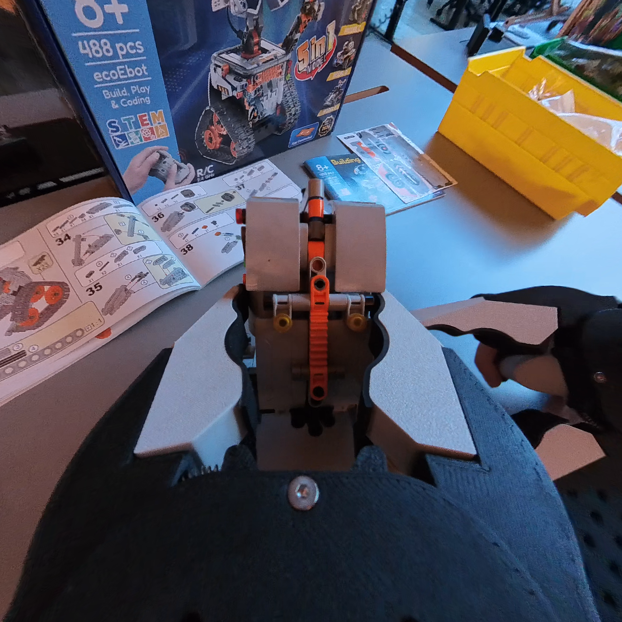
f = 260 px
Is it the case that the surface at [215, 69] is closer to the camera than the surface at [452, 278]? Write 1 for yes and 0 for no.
1
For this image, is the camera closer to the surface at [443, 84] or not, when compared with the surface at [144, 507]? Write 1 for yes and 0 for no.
0
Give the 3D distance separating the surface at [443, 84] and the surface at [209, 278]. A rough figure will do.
About 79 centimeters
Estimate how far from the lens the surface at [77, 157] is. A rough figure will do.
About 30 centimeters
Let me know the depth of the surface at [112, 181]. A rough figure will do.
About 27 centimeters
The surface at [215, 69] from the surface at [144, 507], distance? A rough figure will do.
About 31 centimeters
